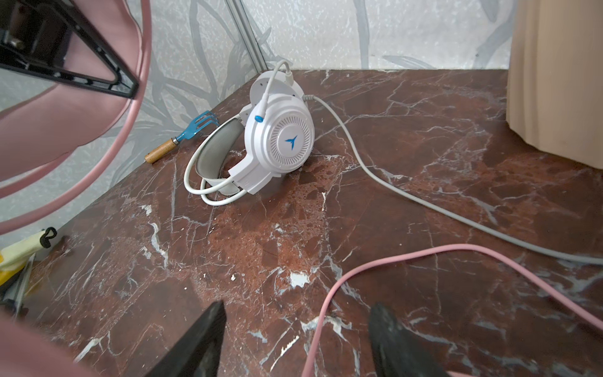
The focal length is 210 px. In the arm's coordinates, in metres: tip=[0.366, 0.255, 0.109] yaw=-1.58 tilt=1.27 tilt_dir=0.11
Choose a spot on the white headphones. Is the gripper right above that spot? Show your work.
White headphones: at (275, 118)
Spot straight below the gripper: (337, 354)
Gap right in the picture: about -0.023 m
Gap up in the picture: about 0.198 m
Picture right, in the arm's axes = (cos(yaw), sin(yaw)) = (cos(-1.58), sin(-1.58)) = (-0.009, -1.000)
Picture up, in the arm's axes = (-sin(yaw), cos(yaw)) = (1.000, -0.009)
Move = gap right * picture right + gap up * picture up = -0.023 * (-0.009, -1.000) + 0.198 * (1.000, -0.009) = (0.198, 0.021) m
Goal = tip + move = (0.366, 0.255) + (0.198, 0.021) = (0.564, 0.276) m
Length of the move = sqrt(0.198^2 + 0.021^2) = 0.199 m
Lined up (within 0.02 m)? 0.199 >= 0.02, so no
